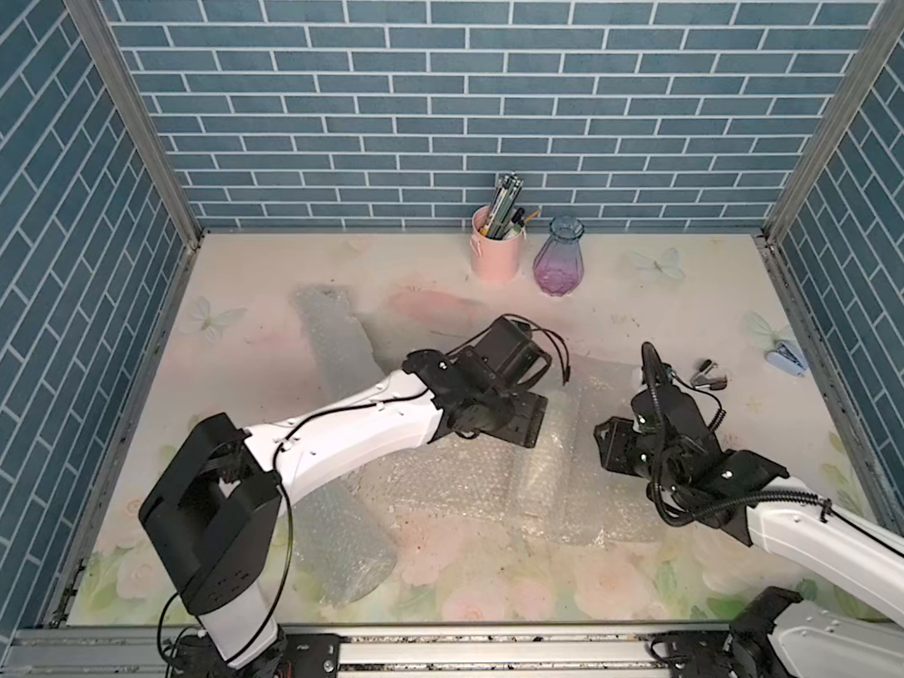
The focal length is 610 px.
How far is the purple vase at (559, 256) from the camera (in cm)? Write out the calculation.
True size ≈ 15.5 cm
Edges: (559, 214), (559, 297)
Apparent size = 297 - 214 = 83 px
Distance = focal length * true size / apparent size = 610 * 15.5 / 83 = 113.9 cm
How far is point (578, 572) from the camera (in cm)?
82.9
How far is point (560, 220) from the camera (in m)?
1.065
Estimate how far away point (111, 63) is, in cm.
96.2
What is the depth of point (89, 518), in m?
0.920
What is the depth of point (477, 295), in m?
1.144
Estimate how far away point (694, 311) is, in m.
1.117
